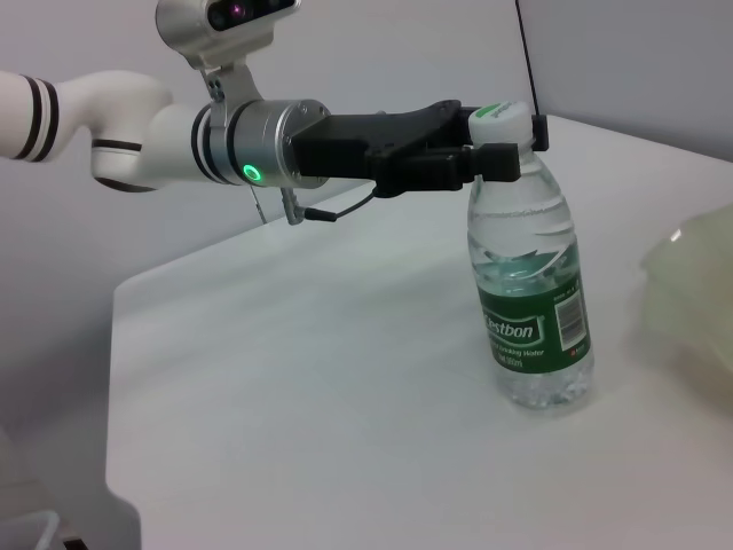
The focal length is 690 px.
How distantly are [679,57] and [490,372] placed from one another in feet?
1.366

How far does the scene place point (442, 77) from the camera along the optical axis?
89.7cm

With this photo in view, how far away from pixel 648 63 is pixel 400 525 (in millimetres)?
574

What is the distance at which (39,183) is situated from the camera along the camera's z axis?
77.6 cm

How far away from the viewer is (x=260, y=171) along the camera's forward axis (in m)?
0.453

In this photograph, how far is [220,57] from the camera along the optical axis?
44.2 cm

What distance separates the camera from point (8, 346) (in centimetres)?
83.0

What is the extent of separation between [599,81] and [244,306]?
19.25 inches

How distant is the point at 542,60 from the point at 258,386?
0.598m

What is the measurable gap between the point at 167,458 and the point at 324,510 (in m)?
0.149

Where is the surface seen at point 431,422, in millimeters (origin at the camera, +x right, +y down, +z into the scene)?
(37, 95, 452)

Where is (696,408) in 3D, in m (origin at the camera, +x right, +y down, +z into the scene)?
(0.184, 0.075, 0.398)

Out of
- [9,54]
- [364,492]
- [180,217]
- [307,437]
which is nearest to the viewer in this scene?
[364,492]

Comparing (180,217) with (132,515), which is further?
(180,217)

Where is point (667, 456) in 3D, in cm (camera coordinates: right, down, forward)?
(15.6, 9.6, 37.3)

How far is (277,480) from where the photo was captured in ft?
1.464

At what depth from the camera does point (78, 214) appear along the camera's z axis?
803 millimetres

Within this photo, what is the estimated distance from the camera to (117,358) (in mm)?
663

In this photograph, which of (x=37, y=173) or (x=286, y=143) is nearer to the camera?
(x=286, y=143)

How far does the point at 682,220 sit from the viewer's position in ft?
1.929

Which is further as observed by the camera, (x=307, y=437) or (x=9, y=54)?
(x=9, y=54)

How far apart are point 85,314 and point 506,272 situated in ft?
2.057

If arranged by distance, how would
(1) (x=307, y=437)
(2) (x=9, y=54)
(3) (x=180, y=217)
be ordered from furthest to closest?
(3) (x=180, y=217), (2) (x=9, y=54), (1) (x=307, y=437)
